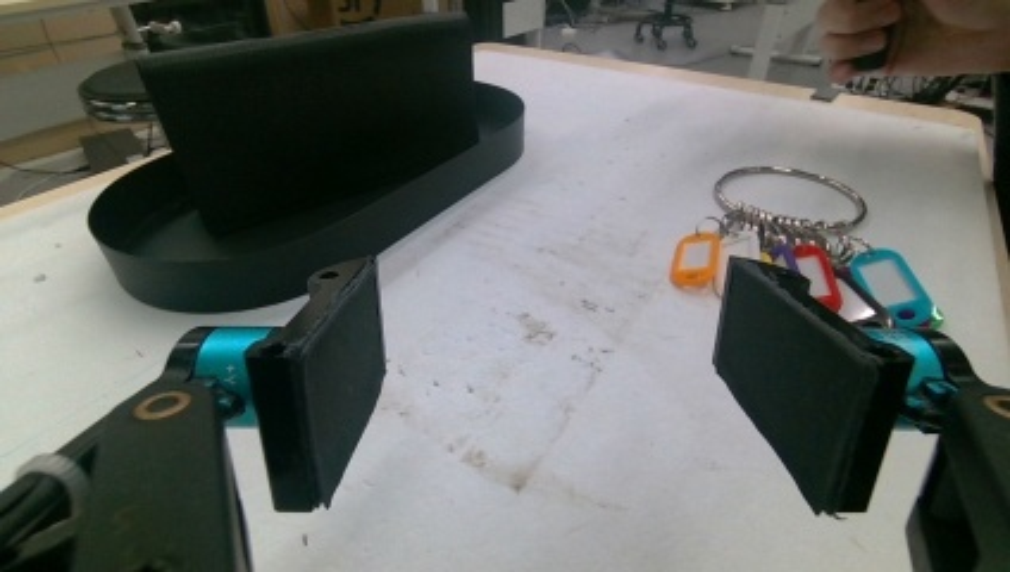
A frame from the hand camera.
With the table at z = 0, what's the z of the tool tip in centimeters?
The drop is 8.0 centimeters.
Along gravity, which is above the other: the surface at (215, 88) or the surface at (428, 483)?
The surface at (215, 88) is higher.
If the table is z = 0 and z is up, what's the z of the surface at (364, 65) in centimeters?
It's 7.9 centimeters up.
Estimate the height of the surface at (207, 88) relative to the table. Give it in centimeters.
Its height is 8.0 centimeters.
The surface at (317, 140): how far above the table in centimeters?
Its height is 4.3 centimeters.
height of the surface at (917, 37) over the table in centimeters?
Its height is 8.4 centimeters.
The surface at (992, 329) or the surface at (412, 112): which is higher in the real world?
The surface at (412, 112) is higher.
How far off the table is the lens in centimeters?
The camera is at 15.2 centimeters.
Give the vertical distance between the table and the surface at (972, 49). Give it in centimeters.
Its height is 8.0 centimeters.
